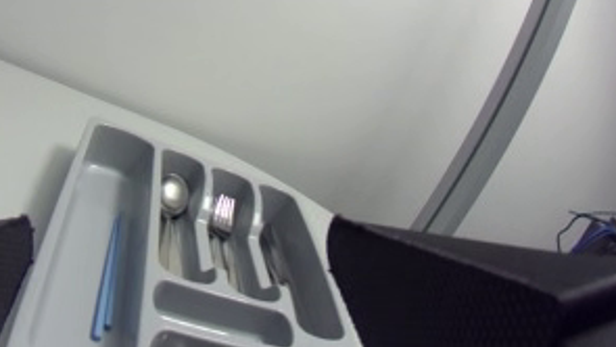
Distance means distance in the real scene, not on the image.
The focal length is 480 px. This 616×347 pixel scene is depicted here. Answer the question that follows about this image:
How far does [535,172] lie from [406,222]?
0.379 metres

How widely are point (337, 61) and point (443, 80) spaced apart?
0.796ft

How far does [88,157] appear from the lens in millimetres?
518

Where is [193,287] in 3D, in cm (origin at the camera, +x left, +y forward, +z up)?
(8.9, 37.2, -9.4)

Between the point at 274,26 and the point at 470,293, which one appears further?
the point at 274,26

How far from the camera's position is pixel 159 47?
29.02 inches

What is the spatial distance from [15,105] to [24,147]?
0.116 metres

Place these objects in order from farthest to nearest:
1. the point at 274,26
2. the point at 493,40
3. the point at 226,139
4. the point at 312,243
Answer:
the point at 493,40 → the point at 226,139 → the point at 274,26 → the point at 312,243

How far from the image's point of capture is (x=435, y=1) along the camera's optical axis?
2.788 feet

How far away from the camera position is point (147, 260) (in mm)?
365

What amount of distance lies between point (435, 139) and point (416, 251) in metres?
0.952

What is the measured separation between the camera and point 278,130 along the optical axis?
874 mm

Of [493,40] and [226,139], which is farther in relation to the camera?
[493,40]

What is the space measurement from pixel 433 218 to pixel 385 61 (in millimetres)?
304

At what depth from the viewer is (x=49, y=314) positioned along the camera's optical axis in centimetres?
31.0

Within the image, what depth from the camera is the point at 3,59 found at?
26.02 inches

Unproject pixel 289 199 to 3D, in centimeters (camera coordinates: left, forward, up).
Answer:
(2.4, 62.6, -3.4)

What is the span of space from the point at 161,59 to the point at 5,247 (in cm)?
72.6

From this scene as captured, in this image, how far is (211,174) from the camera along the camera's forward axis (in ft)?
1.907

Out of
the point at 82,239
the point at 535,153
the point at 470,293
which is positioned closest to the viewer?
the point at 470,293

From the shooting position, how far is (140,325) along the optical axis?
30.9cm

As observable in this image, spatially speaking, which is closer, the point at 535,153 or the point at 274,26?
the point at 274,26

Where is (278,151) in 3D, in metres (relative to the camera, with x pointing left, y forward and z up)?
(0.055, 0.894, 0.041)
